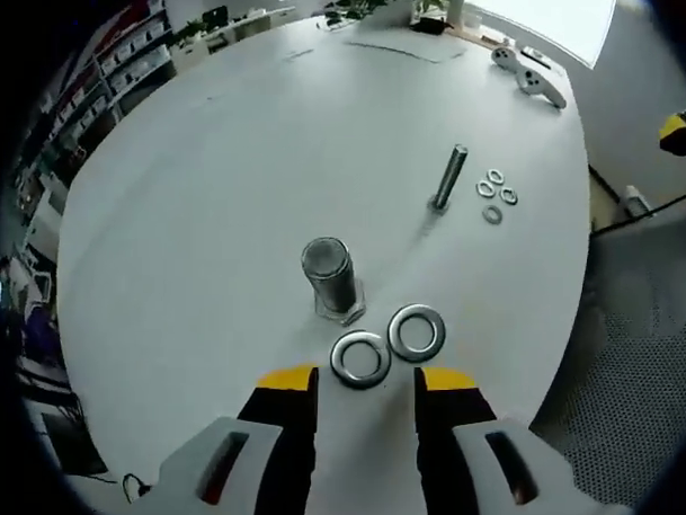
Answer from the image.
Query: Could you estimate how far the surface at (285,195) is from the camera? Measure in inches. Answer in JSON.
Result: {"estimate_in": 7}
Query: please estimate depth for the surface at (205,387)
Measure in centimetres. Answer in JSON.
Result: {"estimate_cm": 13}
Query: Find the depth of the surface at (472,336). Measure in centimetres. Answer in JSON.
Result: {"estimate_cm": 13}
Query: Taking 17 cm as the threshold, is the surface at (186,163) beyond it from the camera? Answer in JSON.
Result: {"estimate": true}
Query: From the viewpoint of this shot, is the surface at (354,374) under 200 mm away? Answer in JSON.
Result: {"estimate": true}
